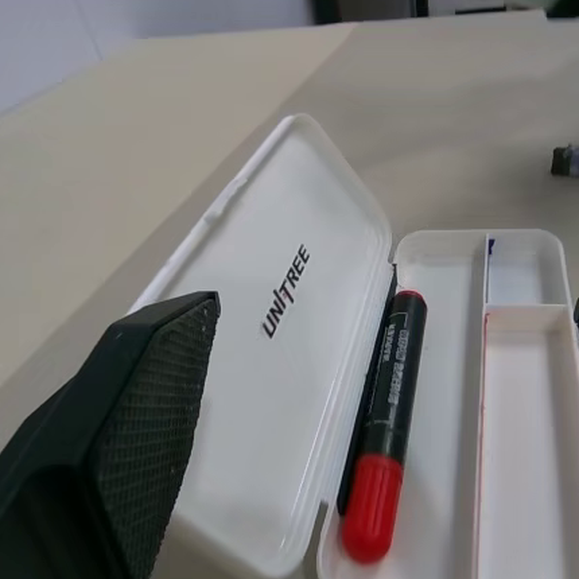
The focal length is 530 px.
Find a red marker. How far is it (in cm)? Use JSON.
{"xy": [370, 515], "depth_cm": 17.8}
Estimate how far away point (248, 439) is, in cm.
17.4
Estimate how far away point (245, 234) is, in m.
0.206
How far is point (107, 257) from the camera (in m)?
0.373
